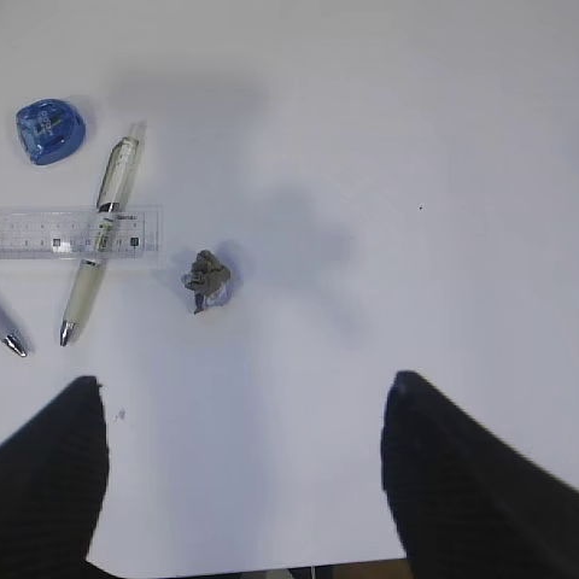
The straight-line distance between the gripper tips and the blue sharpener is 30.7 centimeters.
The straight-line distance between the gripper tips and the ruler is 29.5 centimeters.
